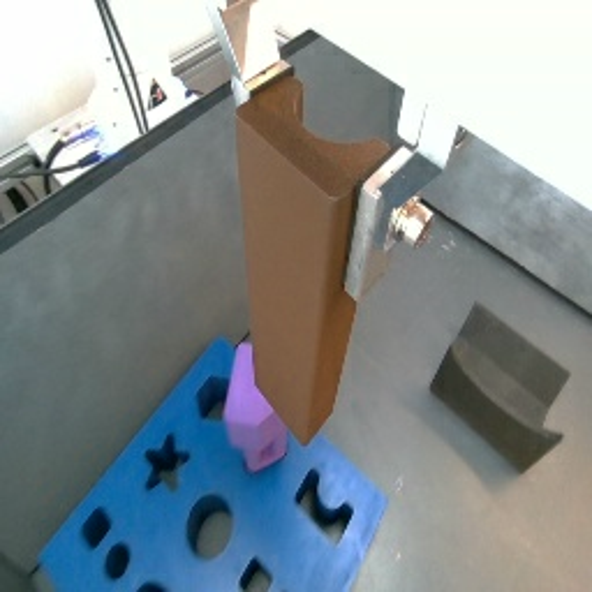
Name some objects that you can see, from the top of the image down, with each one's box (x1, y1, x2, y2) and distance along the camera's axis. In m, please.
1. dark gray curved block: [430, 303, 569, 472], 0.454 m
2. blue shape sorting board: [39, 340, 386, 592], 0.336 m
3. purple block: [224, 342, 287, 472], 0.275 m

